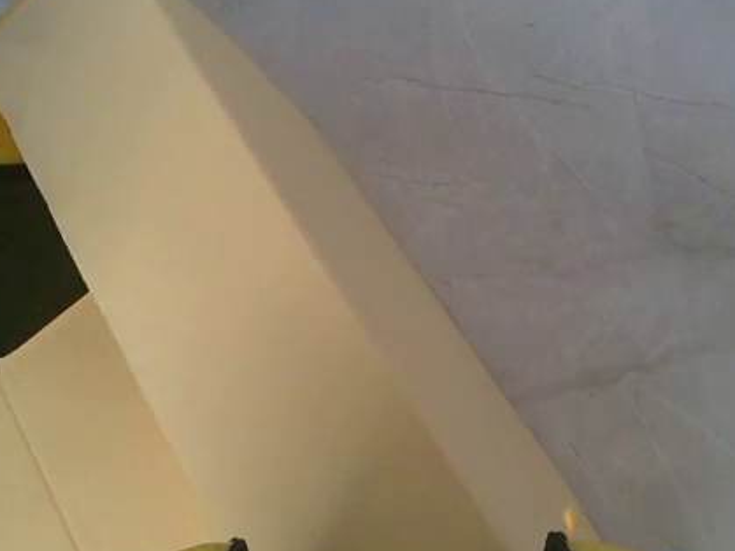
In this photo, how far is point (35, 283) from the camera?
160 millimetres

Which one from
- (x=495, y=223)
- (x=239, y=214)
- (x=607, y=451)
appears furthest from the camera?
(x=495, y=223)

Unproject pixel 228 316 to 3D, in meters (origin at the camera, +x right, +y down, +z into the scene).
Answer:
(-0.023, 0.007, 0.115)

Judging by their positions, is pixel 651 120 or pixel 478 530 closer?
pixel 478 530

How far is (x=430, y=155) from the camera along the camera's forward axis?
216 mm

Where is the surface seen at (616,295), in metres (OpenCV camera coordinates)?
(0.070, 0.006, 0.191)

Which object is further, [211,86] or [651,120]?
[651,120]

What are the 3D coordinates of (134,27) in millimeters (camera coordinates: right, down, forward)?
(-44, -47, 135)

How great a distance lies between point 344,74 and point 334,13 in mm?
23

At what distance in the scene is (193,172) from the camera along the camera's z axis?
123mm

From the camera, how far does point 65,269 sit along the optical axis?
0.165m

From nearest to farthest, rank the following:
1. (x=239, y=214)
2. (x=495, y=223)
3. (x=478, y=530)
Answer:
(x=478, y=530) < (x=239, y=214) < (x=495, y=223)

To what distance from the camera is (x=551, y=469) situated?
0.181 metres

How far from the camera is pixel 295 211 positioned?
118 millimetres

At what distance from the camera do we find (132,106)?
0.439ft

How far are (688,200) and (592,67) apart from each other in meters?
0.049

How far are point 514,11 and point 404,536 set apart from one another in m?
0.172

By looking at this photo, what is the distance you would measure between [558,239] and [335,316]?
4.34 inches

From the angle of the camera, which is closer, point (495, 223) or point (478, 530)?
point (478, 530)

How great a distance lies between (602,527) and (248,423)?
118 millimetres

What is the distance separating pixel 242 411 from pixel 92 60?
7.8cm

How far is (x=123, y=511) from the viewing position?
202 millimetres

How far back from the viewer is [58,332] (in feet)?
0.728
